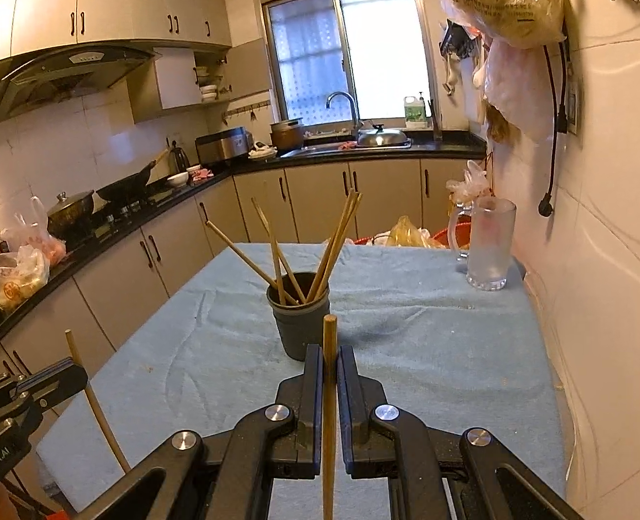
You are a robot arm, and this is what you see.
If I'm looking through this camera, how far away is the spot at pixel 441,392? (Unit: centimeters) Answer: 31.6 cm.
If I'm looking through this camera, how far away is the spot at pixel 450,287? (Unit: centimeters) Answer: 49.6 cm.
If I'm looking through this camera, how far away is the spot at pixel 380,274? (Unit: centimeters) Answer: 56.4 cm.
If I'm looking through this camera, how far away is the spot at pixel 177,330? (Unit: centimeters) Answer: 49.5 cm.
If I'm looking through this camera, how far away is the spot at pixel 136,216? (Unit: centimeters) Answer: 113.7 cm.
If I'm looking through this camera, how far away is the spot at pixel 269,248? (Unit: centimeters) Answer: 74.4 cm.
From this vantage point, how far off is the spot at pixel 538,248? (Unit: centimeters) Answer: The camera is 64.0 cm from the spot at pixel 538,248.
